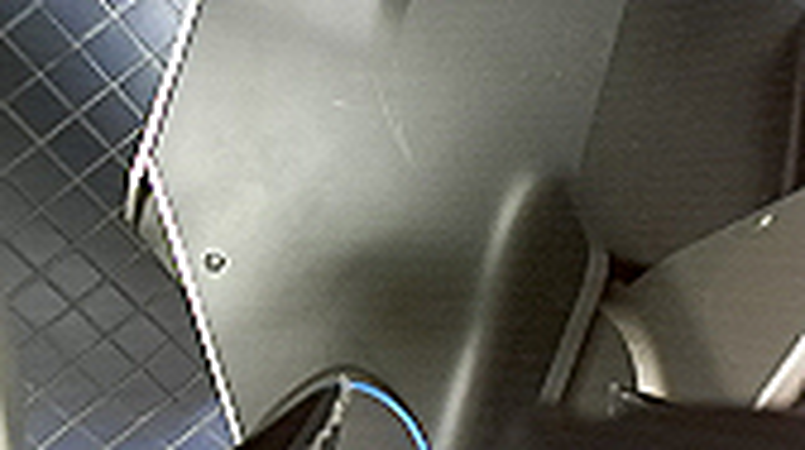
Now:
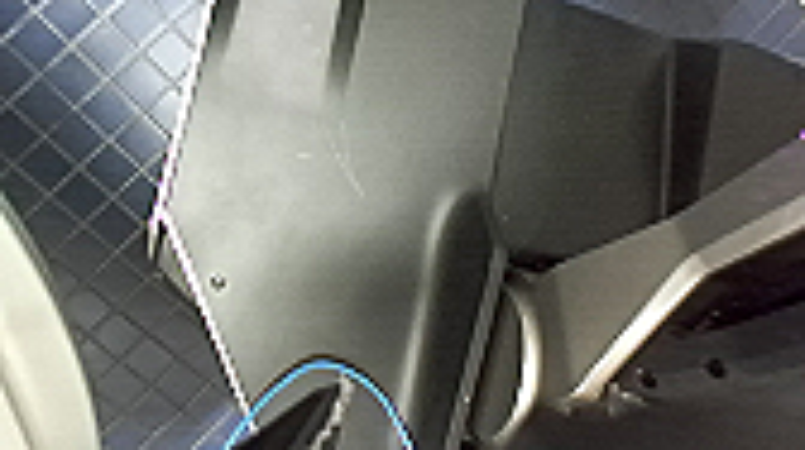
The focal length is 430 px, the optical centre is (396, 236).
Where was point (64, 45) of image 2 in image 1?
out of view
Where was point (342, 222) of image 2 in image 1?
[384, 196]
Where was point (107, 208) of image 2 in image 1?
[106, 164]
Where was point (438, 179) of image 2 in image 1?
[513, 151]
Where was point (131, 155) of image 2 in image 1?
[137, 105]
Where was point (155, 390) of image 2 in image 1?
[146, 372]
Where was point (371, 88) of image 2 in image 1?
[437, 21]
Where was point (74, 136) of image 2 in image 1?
[73, 78]
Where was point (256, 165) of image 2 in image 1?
[276, 109]
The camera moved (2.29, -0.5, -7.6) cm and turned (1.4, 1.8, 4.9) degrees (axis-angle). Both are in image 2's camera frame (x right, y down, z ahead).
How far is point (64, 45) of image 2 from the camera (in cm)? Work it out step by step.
Match in image 1: out of view, so can't triangulate
Depth by eye ≈ 51.5 cm
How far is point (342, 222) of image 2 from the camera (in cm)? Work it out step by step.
Match in image 1: (384, 196)
Lens distortion: small
Corrected for the turn = (384, 196) rotated by (-1.4, -1.8, -4.9) degrees = (368, 208)
Parallax in x = 368 - 342 = 26 px
Pixels from centre = 368 - 396 = -28 px
Depth = (focal length * move right - pixels from centre * move ahead) / parallax = (430 * 2.29 - (-28) * (-7.6)) / 26 = (984.7 - 212.8) / 26 = 771.9 / 26 = 29.7 cm
